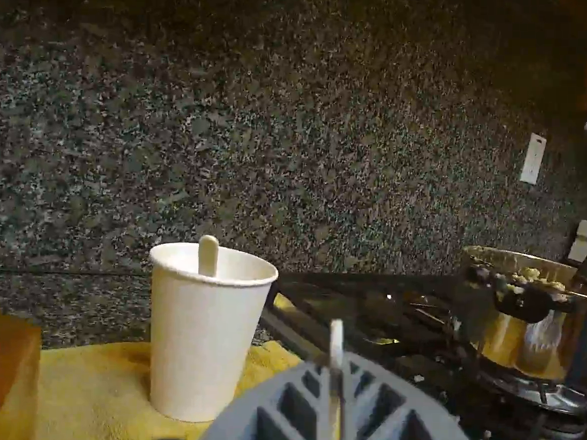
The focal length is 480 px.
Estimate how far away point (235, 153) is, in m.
0.643
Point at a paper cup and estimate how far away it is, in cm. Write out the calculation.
Pixel: (205, 318)
Endpoints: (150, 332), (254, 331)
Apparent span = √((254 - 150)² + (332 - 331)²) = 104 px
Real span ≈ 6.8 cm
Depth = focal length · real span / apparent span = 480 · 6.8 / 104 = 31.4 cm
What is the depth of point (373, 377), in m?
0.112
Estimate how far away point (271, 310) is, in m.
0.556
